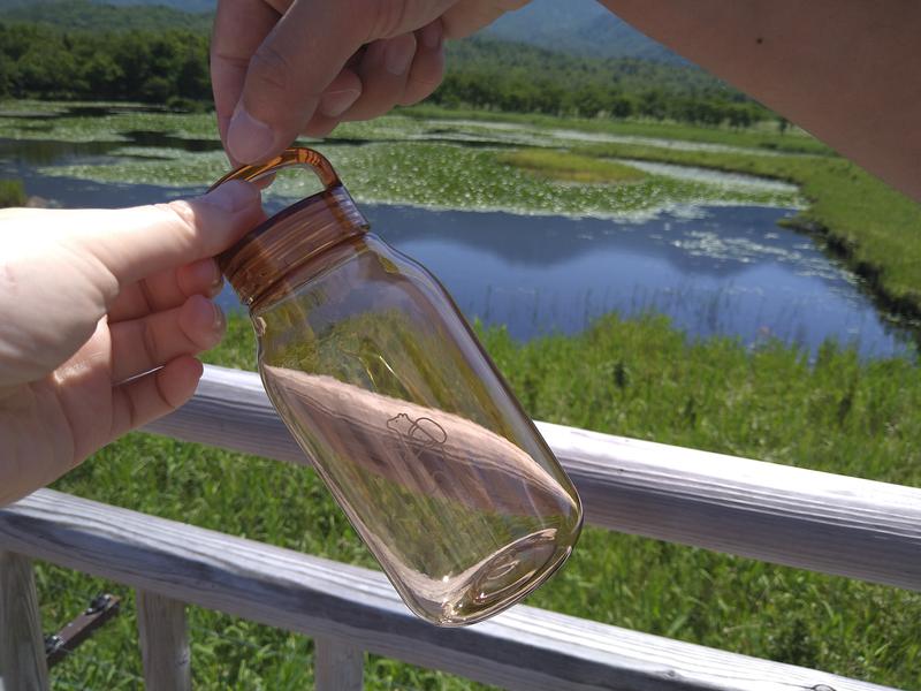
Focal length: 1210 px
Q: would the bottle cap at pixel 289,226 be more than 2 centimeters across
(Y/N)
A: Y.
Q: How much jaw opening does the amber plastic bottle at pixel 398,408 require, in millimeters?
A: It's about 68 millimeters across.
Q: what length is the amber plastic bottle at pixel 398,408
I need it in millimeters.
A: That's around 171 millimeters.
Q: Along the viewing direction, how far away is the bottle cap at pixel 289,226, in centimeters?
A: I'd estimate 40.7 centimeters.
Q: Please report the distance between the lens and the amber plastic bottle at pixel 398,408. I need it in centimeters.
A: Its depth is about 40.9 centimeters.
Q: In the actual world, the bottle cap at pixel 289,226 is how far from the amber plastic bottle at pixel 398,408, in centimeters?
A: I'd say 7.1 centimeters.
